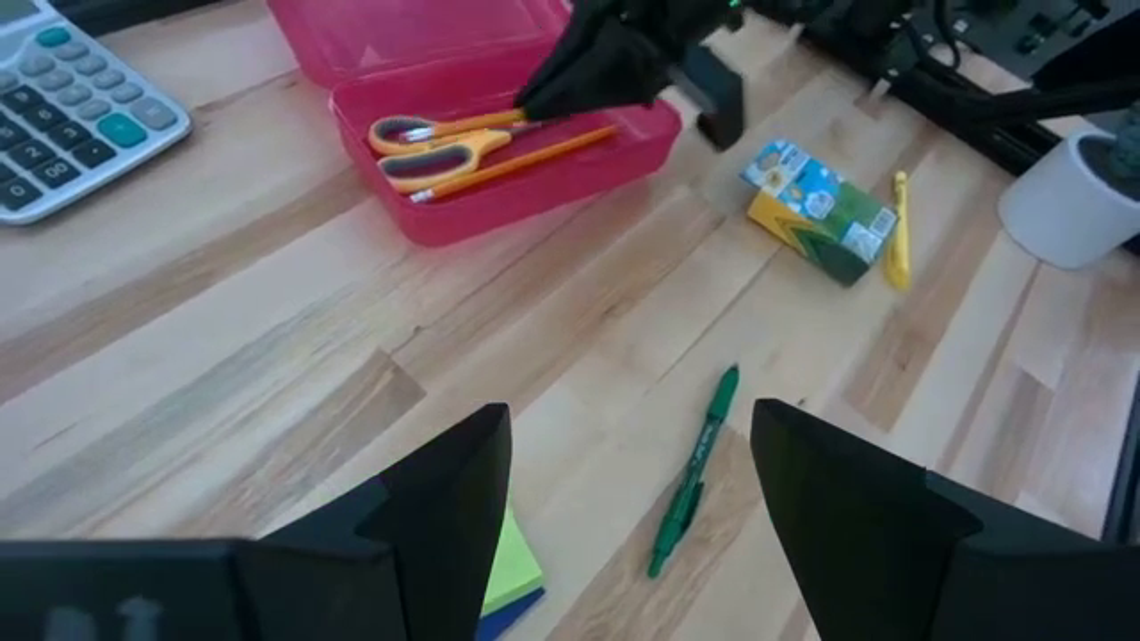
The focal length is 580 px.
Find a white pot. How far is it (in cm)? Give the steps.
Pixel: (1071, 219)
Edges: (1045, 157), (1096, 259)
Span in the image = √((1096 − 1045)² + (259 − 157)²) = 114 px
True span ≈ 9.9 cm
Distance from the camera = focal length × true span / span in the image = 580 × 9.9 / 114 = 50.4 cm
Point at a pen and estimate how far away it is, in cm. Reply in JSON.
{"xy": [683, 508], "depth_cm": 32.0}
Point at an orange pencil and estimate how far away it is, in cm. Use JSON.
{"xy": [599, 134], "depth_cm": 44.9}
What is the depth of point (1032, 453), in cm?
39.7
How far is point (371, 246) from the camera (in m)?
0.37
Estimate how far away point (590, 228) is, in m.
0.42
